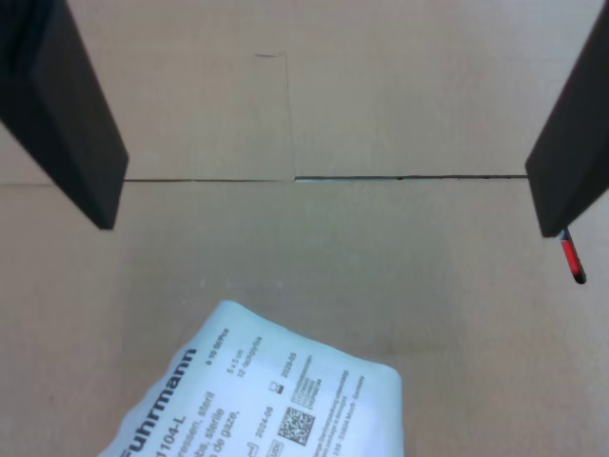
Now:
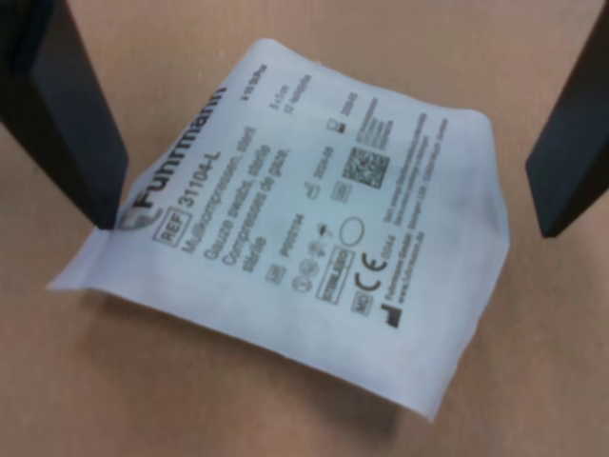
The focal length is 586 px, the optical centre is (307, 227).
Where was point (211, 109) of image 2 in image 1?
[183, 370]
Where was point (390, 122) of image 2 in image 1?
[319, 381]
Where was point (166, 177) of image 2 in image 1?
[144, 438]
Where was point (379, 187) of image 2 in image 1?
[305, 444]
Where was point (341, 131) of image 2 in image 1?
[279, 392]
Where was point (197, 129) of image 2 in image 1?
[170, 390]
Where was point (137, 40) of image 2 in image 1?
[136, 271]
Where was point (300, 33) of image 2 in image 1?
[267, 258]
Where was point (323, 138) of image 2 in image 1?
[265, 399]
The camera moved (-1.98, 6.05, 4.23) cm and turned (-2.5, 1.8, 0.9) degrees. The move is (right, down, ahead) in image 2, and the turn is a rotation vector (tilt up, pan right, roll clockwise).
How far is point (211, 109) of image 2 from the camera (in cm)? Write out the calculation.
Same point in image 1: (183, 370)
Lens distortion: small
Without the rotation = (183, 370) rotated by (2.5, -1.8, -0.9) degrees = (167, 346)
Shift in y = 346 − 109 = 237 px
Pixels from centre = 346 − 227 = 119 px
Depth = (focal length × move down − pixels from centre × move ahead) / shift = (586 × 6.05 − 119 × 4.23) / 237 = (3545.3 − 503.37) / 237 = 3041.93 / 237 = 12.8 cm
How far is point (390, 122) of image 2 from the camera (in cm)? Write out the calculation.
Same point in image 1: (319, 381)
Lens distortion: small
Without the rotation = (319, 381) rotated by (2.5, -1.8, -0.9) degrees = (303, 354)
Shift in y = 354 − 122 = 232 px
Pixels from centre = 354 − 227 = 127 px
Depth = (focal length × move down − pixels from centre × move ahead) / shift = (586 × 6.05 − 127 × 4.23) / 232 = (3545.3 − 537.21) / 232 = 3008.09 / 232 = 13.0 cm
